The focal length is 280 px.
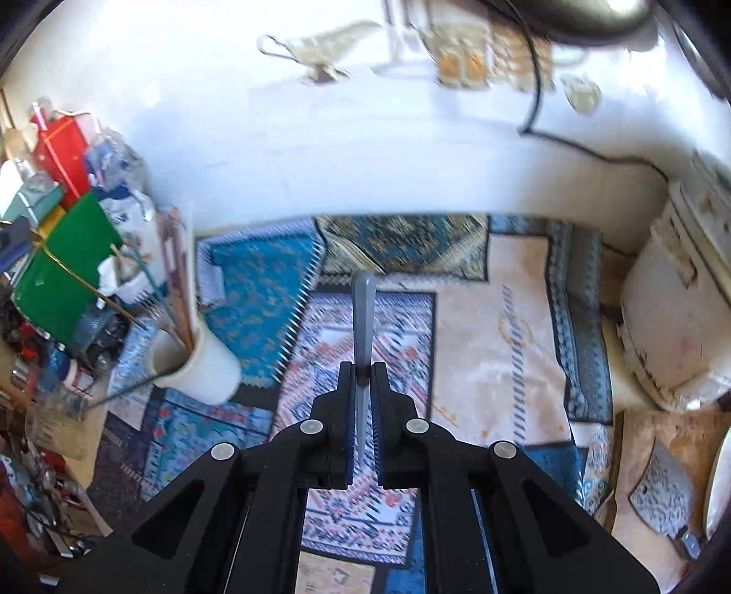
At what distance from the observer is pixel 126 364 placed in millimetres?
369

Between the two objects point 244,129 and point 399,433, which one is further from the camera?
point 244,129

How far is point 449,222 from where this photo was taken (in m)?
0.348

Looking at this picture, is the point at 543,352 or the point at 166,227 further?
the point at 166,227

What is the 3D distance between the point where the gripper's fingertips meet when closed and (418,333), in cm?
21.7

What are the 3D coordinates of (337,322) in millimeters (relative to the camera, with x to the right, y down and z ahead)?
(-26, 26, 361)

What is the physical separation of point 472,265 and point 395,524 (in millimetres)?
343

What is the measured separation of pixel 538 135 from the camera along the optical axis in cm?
22.6

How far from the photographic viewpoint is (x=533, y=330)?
0.306m

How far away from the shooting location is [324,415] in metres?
0.089

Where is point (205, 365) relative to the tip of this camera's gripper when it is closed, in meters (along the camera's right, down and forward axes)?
(-0.165, 0.032, 0.140)

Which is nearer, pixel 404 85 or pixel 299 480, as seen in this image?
pixel 299 480

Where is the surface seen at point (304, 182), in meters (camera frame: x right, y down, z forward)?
(-0.073, -0.166, 0.362)

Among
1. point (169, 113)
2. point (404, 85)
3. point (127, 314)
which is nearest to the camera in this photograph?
point (404, 85)

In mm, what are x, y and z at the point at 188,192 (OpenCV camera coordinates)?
(-298, -192, 405)

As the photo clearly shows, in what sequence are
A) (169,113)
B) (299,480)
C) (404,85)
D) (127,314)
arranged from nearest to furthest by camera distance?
1. (299,480)
2. (404,85)
3. (169,113)
4. (127,314)

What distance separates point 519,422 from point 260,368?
317 millimetres

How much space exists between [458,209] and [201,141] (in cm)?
37.9

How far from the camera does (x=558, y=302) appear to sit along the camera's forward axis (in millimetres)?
319

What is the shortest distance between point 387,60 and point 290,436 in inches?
12.44

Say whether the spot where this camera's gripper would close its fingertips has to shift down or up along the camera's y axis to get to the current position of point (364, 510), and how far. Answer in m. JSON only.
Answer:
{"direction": "down", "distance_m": 0.173}

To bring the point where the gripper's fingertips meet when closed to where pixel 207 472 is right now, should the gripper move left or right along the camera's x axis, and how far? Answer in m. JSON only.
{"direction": "left", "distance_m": 0.039}

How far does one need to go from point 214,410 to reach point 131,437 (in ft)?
0.610

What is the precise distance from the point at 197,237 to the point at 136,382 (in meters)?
0.297

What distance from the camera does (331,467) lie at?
69 mm

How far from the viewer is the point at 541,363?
0.902ft

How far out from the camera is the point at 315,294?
396 mm
